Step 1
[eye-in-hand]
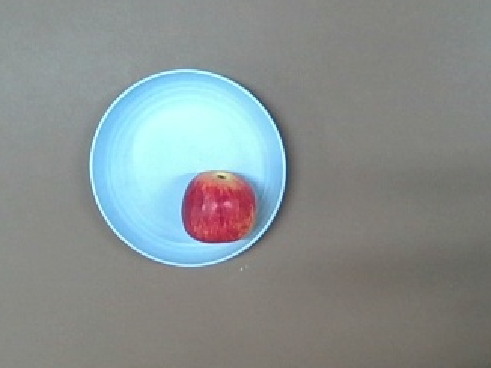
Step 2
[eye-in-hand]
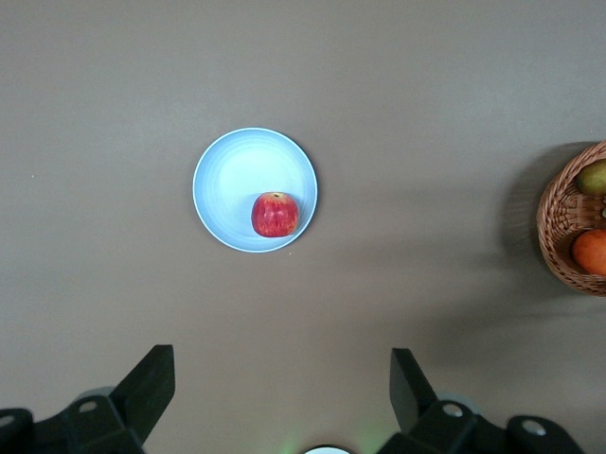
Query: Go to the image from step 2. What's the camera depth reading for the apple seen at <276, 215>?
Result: It's roughly 54.8 centimetres from the lens.
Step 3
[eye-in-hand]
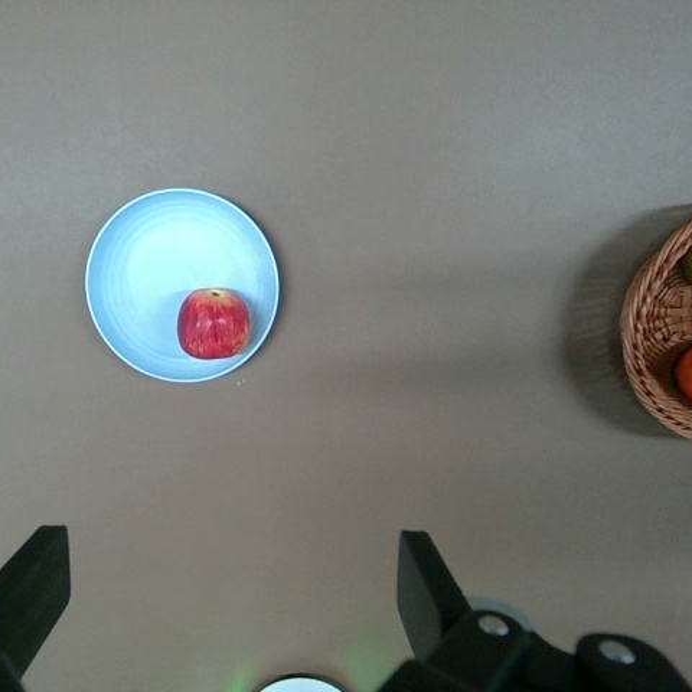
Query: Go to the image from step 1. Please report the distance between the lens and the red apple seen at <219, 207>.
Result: That's 55.2 centimetres.
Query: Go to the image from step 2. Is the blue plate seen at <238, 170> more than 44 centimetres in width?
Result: Nope.
